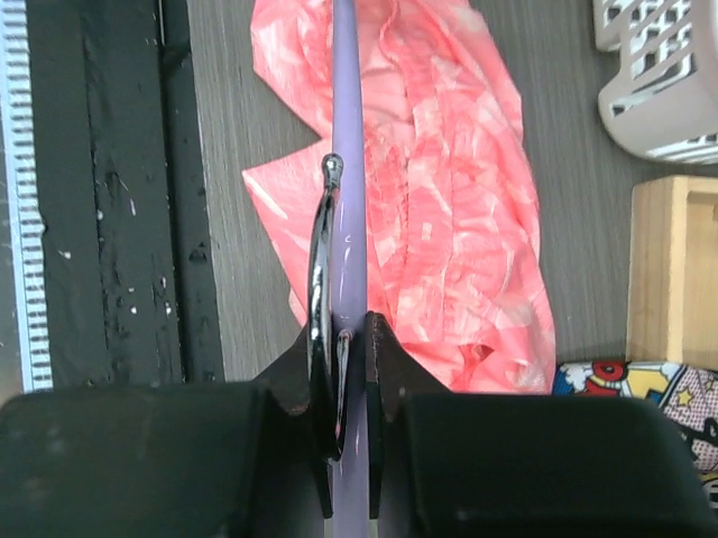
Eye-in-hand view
> For this image, determine the depth of the spot at (632, 22). No need to be exact.
~15 inches
> how far apart the spot at (425, 196) and the spot at (672, 331)
No need to be exact.
~10 inches
> For this image, determine the depth of the spot at (213, 120). No need to be exact.
~15 inches
> what depth is the spot at (285, 73) at
No need to be exact.
~15 inches
